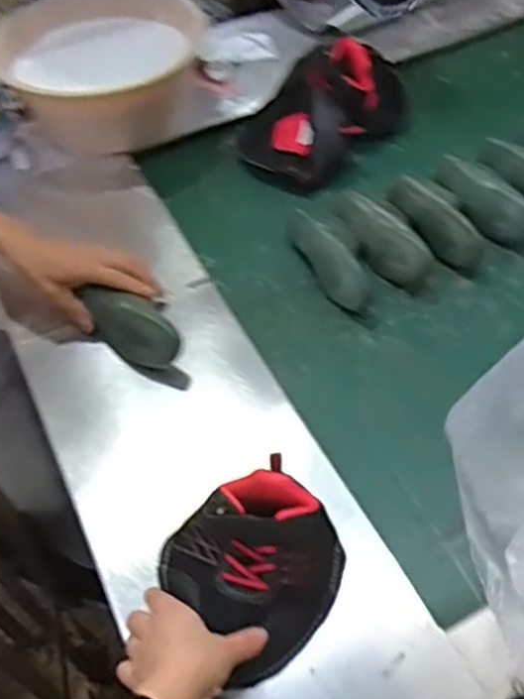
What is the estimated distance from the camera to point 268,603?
62.1cm

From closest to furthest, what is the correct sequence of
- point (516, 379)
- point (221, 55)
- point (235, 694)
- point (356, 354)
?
point (516, 379) < point (235, 694) < point (356, 354) < point (221, 55)

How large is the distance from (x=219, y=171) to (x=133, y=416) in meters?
0.426

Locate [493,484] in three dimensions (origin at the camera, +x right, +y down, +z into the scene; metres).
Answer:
(0.143, 0.083, 0.450)

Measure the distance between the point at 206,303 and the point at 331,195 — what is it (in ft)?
0.859

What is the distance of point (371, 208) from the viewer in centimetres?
91.6

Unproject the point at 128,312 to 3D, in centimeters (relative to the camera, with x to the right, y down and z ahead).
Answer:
(-15.0, -4.1, 81.6)

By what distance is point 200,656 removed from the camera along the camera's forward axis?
0.519 m

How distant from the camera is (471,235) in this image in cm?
89.0

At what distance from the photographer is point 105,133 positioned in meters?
1.070

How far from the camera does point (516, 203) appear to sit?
0.926m

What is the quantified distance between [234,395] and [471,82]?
0.705 metres

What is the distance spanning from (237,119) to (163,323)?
0.471 meters

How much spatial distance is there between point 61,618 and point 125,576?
455 mm

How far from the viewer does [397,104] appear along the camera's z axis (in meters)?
1.092

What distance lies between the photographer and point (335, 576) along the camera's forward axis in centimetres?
66.1

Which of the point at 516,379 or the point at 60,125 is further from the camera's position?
the point at 60,125

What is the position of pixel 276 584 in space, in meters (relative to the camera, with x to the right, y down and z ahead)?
(0.013, 0.200, 0.625)

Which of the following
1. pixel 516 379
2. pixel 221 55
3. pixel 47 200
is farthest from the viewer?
pixel 221 55

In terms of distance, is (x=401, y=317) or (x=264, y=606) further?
(x=401, y=317)

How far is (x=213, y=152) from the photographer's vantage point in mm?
1091

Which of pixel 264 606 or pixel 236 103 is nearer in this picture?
pixel 264 606

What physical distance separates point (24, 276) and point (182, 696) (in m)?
0.503
